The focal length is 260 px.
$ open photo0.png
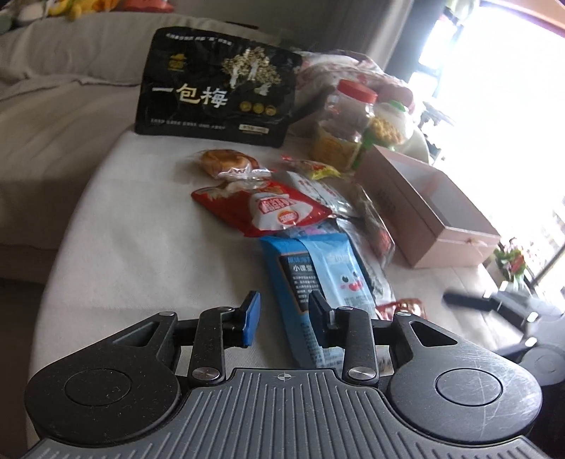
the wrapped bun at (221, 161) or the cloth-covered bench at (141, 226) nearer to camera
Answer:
The closer one is the cloth-covered bench.
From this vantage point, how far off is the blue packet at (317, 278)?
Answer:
Its depth is about 7.9 inches.
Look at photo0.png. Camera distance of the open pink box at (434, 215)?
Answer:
Close to 10.7 inches.
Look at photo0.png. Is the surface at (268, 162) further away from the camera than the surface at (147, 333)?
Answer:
yes
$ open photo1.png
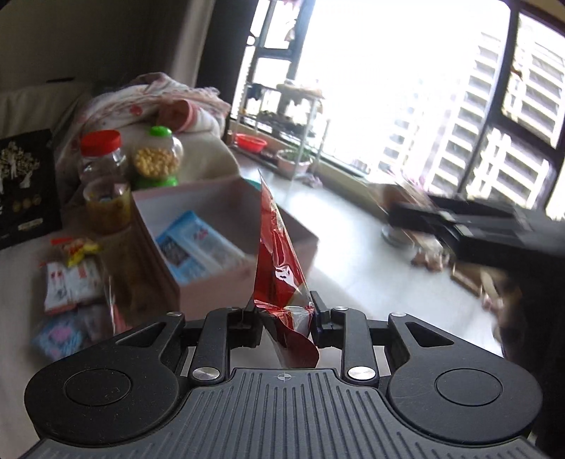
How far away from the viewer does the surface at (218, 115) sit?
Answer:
About 23.2 inches from the camera.
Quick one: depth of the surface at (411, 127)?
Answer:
Close to 82.4 inches.
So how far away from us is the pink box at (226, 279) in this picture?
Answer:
It's roughly 10.5 inches from the lens.
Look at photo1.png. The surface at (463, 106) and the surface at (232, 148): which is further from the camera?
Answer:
I'd go with the surface at (232, 148).
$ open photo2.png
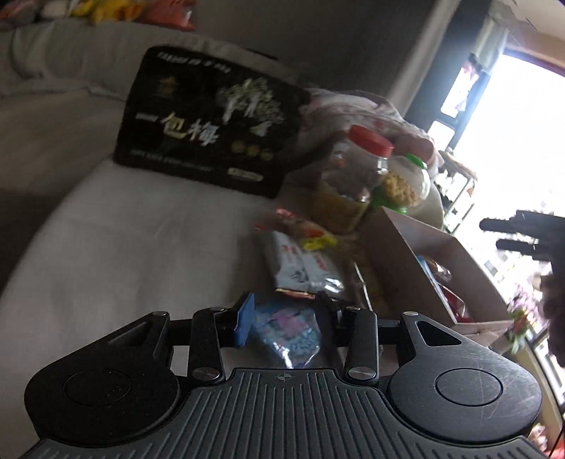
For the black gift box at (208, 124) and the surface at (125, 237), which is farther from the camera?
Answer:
The black gift box at (208, 124) lies farther out.
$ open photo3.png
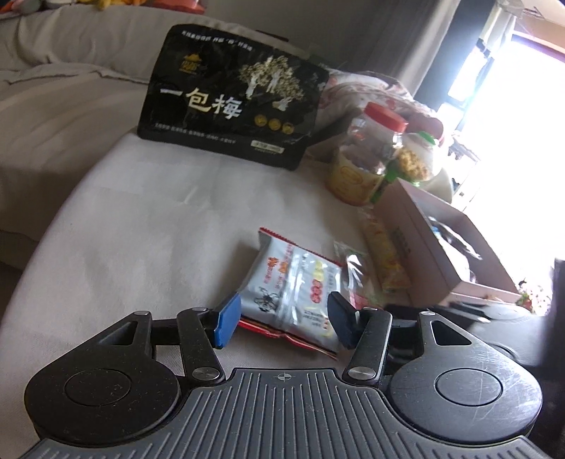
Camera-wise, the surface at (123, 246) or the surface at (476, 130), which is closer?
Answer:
The surface at (123, 246) is the nearer one.
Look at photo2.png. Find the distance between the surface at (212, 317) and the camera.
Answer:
3.6 inches or so.
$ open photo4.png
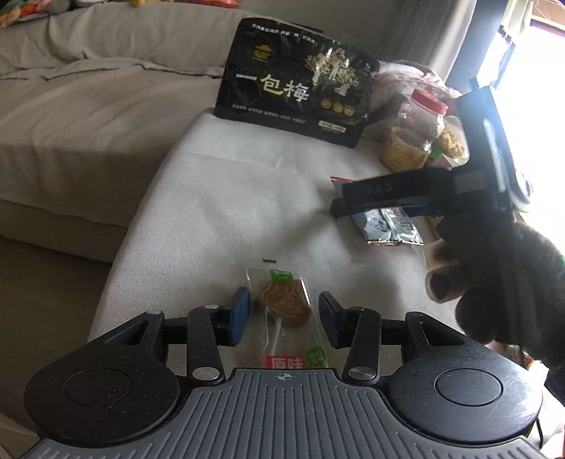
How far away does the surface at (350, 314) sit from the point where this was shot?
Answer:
The depth is 4.1 inches.
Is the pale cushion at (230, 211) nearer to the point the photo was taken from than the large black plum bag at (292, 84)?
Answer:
yes
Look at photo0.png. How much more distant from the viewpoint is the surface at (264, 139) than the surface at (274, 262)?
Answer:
Estimated 7.7 inches.
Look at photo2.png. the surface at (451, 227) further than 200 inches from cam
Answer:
no
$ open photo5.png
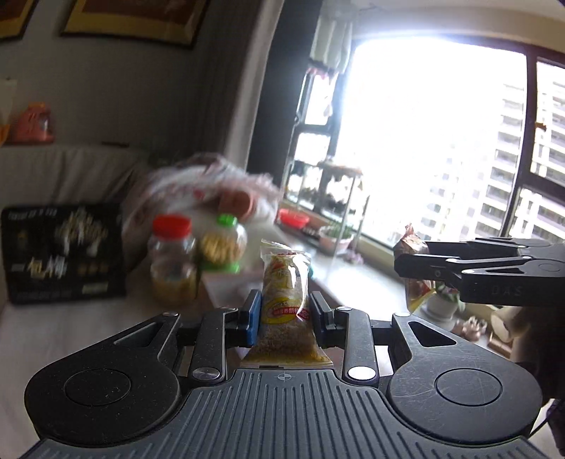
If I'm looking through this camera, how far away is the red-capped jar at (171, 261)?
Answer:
16.0 inches.
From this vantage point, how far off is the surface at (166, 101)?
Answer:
I'd say 40.8 inches.
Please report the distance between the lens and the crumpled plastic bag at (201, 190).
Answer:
About 21.5 inches.
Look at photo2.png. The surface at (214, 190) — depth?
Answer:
Looks like 13.2 inches.
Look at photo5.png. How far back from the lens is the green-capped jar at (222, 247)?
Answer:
It's about 17.9 inches away.
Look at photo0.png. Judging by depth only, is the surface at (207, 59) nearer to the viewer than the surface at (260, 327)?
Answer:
no
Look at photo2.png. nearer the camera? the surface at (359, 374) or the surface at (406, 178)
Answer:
The surface at (359, 374), it seems.
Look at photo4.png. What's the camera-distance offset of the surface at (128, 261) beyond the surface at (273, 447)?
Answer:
By about 4.7 inches.
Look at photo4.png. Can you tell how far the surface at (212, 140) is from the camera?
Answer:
Approximately 12.0 inches.
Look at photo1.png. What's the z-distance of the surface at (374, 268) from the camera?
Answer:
The depth is 59.2 inches.
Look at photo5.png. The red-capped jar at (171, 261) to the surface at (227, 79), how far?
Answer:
That's roughly 29.6 inches.
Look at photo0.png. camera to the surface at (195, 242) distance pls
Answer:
I'd say 8.8 inches.
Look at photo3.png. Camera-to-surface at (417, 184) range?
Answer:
About 15.8 inches.
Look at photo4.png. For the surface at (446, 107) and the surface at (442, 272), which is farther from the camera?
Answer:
The surface at (446, 107), by depth.
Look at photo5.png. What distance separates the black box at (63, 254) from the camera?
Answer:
Roughly 12.5 inches from the viewpoint.
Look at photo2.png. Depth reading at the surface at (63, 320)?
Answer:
About 5.1 inches.
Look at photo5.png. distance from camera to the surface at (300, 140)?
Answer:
Somewhere near 131.6 inches.
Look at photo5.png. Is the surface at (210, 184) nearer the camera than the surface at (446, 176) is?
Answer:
yes
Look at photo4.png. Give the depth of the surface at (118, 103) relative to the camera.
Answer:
I'd estimate 18.2 inches.
